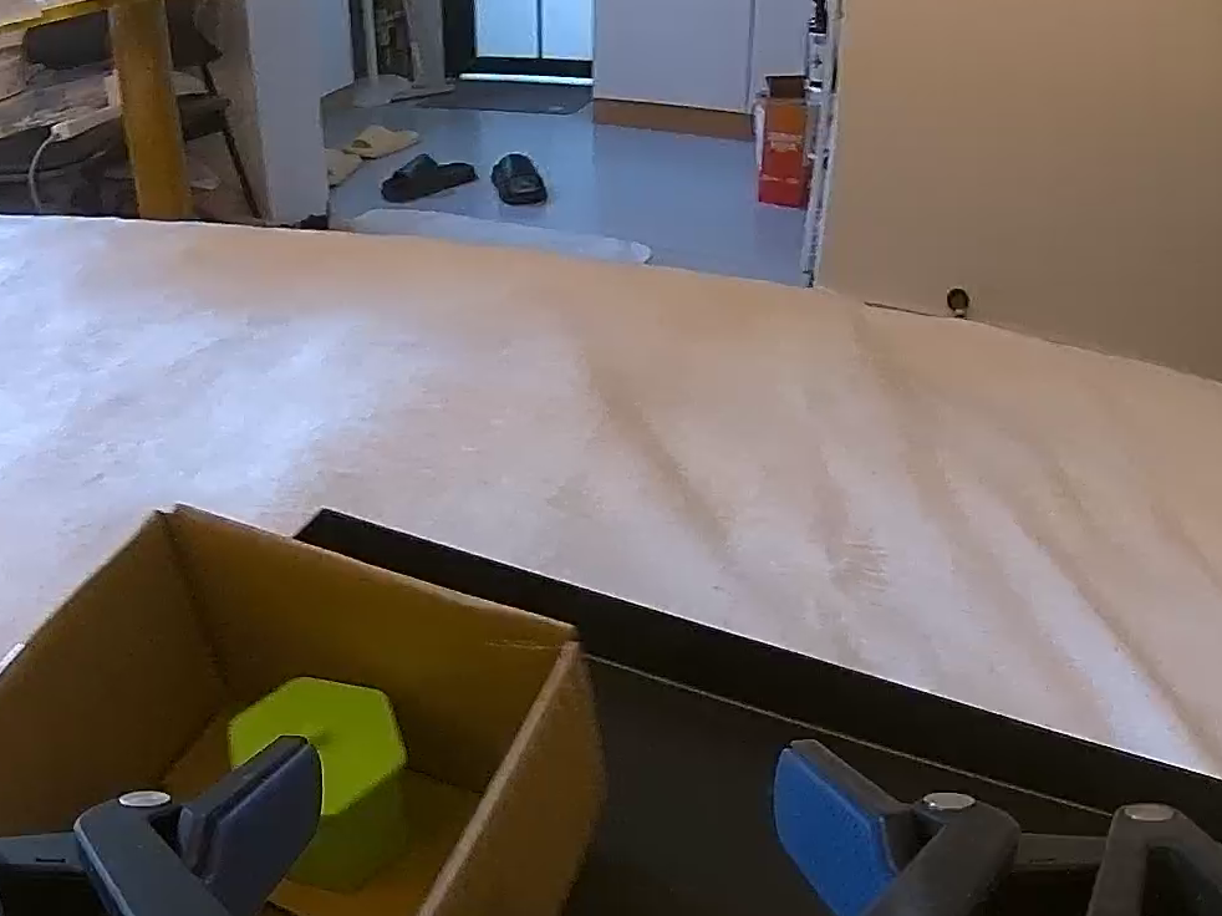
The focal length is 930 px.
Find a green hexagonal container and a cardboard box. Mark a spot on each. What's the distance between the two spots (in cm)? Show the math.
Green hexagonal container: pixel (349, 722), depth ≈ 27.4 cm
Cardboard box: pixel (204, 615), depth ≈ 31.3 cm
Offset across the image ≈ 6.7 cm
Depth offset = 31.3 − 27.4 = 3.9 cm
Total distance = √(offset across the image² + depth offset²) = √(6.7² + 3.9²) = 7.8 cm
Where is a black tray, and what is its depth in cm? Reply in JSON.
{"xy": [688, 907], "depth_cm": 28.2}
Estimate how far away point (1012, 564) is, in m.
0.417
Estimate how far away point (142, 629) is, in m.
0.288
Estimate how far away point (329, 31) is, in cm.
268.5
